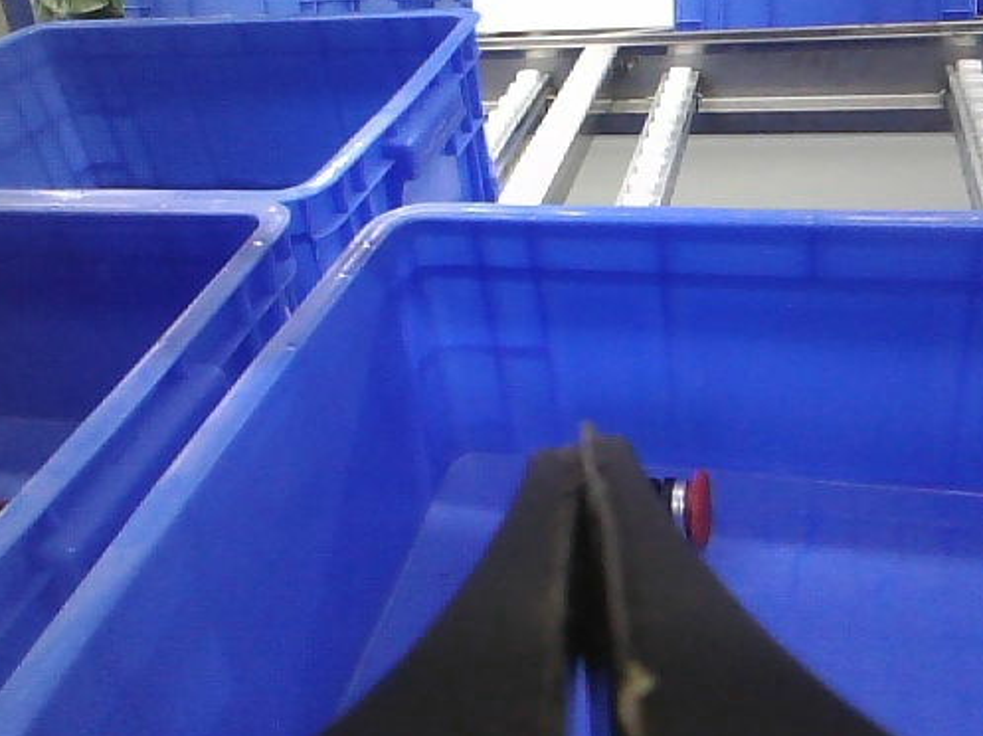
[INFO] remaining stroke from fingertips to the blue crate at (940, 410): 323 mm
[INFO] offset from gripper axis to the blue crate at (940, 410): right by 178 mm, down by 169 mm
